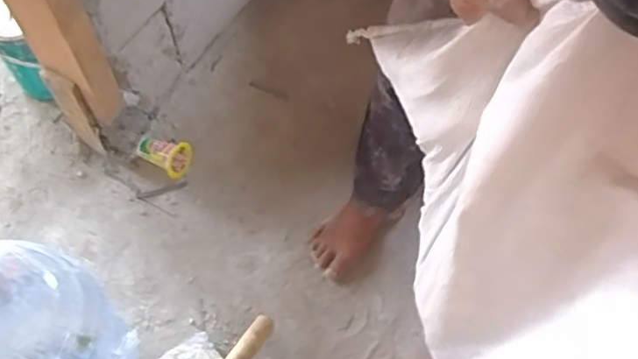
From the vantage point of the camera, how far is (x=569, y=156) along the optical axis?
0.457m

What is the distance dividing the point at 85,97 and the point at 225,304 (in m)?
0.420

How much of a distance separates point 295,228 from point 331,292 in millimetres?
146

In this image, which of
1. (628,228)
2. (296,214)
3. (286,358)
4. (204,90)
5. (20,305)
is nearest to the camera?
(628,228)

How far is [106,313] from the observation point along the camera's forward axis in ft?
2.363

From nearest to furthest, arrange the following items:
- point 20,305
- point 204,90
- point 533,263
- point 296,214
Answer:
point 533,263 < point 20,305 < point 296,214 < point 204,90

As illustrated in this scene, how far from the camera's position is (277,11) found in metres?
1.293

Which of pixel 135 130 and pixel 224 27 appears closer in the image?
pixel 135 130

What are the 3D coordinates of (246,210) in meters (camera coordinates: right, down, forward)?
(-0.137, 0.058, 1.098)

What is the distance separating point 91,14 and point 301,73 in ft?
1.624

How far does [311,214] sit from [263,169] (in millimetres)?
146

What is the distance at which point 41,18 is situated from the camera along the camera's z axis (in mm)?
819

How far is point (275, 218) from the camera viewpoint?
1091mm

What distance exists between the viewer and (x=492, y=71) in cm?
50.1

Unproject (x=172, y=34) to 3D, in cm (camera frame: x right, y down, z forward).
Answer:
(-27.8, -27.4, 109.1)

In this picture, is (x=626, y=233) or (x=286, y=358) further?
(x=286, y=358)

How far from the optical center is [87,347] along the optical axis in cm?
66.8

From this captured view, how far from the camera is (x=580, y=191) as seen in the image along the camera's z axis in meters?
0.472

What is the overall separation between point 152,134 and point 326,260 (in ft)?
1.402

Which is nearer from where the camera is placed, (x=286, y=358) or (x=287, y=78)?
(x=286, y=358)

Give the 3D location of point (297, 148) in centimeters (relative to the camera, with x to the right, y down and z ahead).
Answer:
(-4.6, -6.3, 118.7)

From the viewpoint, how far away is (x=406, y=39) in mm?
570

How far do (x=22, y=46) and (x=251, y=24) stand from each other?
47.1cm
